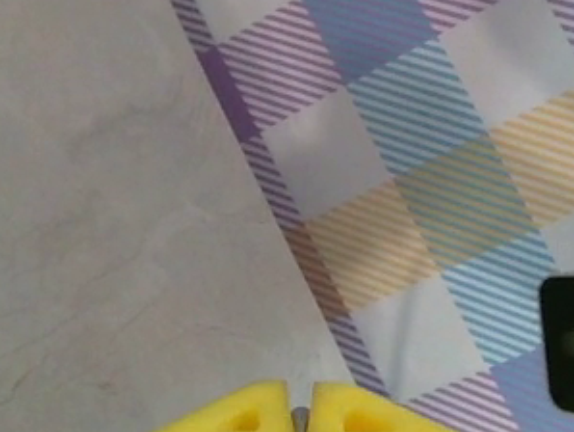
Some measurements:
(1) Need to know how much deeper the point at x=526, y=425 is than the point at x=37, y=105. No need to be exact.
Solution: Roughly 10 in farther from the camera.
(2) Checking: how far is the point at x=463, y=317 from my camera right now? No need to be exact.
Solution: Its depth is about 25 in.
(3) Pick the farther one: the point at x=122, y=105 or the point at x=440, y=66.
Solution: The point at x=440, y=66, by depth.
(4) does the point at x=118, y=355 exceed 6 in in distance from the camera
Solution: yes
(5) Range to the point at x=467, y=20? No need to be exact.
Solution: I'd say 24 in.
